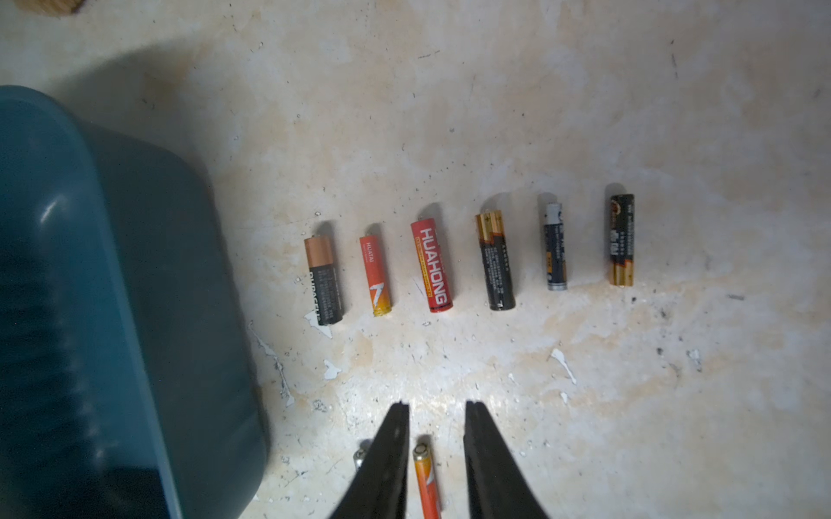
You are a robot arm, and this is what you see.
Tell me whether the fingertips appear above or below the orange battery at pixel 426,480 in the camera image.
Above.
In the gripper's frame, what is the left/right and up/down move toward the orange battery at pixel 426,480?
Left by 0.4 cm, down by 9.5 cm.
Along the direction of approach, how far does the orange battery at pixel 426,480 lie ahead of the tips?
About 3.4 cm.
